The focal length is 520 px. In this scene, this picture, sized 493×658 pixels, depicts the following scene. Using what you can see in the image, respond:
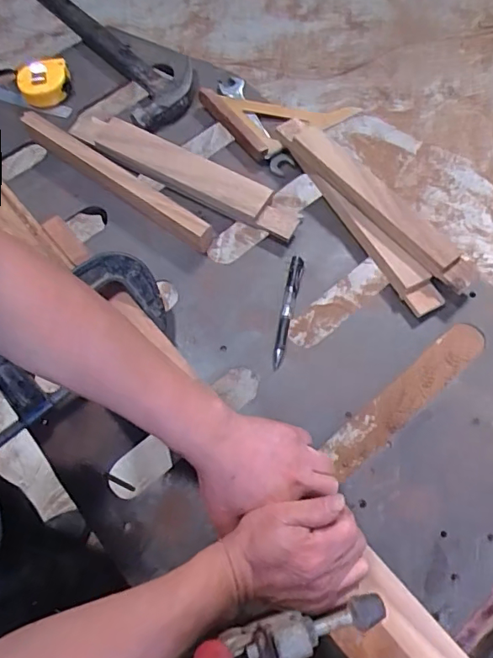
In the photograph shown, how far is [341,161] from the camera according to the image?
0.619 metres

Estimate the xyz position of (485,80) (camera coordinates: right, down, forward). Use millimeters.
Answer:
(834, -867, 1805)

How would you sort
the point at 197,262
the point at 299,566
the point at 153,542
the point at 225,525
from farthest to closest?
1. the point at 197,262
2. the point at 153,542
3. the point at 225,525
4. the point at 299,566

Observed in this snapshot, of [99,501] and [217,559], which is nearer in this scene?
[217,559]

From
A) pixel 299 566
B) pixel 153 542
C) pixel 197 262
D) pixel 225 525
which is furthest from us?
pixel 197 262

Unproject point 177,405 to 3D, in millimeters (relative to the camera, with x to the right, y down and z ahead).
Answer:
(-56, 62, 420)

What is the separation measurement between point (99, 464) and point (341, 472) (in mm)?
249

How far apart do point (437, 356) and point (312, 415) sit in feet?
3.274

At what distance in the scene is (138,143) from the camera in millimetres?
662

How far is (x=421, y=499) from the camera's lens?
1.712ft

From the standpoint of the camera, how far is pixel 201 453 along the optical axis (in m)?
0.428

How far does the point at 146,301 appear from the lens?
22.33 inches

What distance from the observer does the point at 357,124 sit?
1709mm

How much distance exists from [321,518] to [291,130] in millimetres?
463

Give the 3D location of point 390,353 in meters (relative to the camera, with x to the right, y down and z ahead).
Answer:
(0.161, 0.028, 0.577)

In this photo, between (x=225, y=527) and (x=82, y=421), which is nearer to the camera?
(x=225, y=527)

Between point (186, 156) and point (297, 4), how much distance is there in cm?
157.2

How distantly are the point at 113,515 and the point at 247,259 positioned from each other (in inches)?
12.83

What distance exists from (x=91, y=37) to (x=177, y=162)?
26.4cm

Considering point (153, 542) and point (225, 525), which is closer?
point (225, 525)

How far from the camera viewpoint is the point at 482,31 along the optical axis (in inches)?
74.41

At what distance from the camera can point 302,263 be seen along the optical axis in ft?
2.014

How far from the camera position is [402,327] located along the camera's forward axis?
1.950ft
